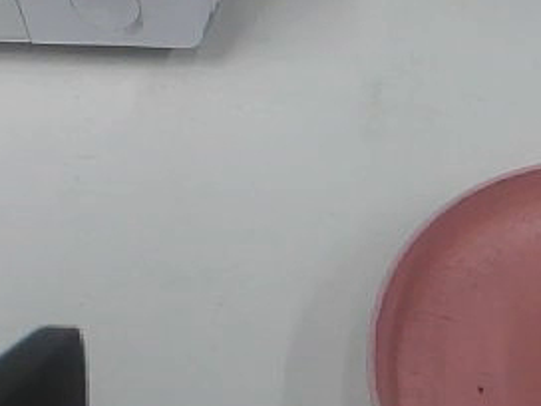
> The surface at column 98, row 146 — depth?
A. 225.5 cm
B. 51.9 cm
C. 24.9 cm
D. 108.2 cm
B
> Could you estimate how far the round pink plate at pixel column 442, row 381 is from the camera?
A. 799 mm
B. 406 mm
B
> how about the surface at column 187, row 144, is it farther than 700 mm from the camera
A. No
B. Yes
A
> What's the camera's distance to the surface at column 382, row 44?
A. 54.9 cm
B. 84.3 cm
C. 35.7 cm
A
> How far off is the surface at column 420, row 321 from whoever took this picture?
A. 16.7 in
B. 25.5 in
A
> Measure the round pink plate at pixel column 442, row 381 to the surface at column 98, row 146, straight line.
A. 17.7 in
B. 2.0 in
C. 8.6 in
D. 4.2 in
C
